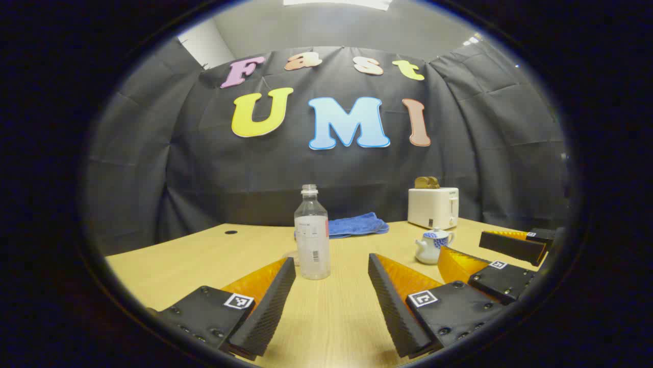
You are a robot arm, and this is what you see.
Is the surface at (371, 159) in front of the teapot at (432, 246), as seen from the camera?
No
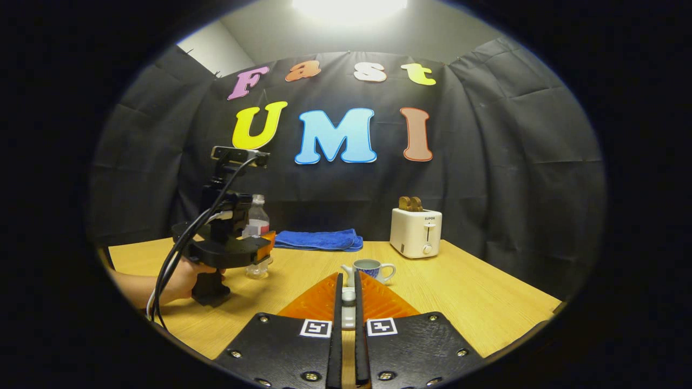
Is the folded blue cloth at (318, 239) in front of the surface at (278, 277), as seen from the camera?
No
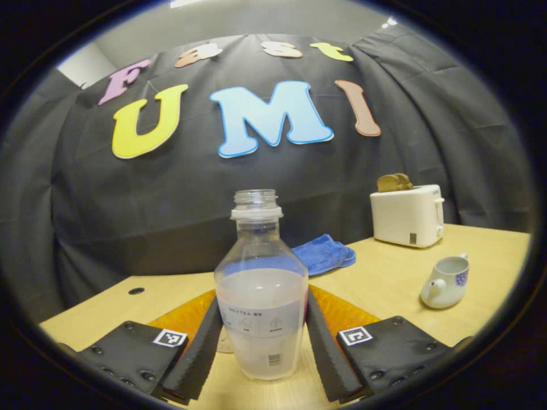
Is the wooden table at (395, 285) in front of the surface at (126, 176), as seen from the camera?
Yes
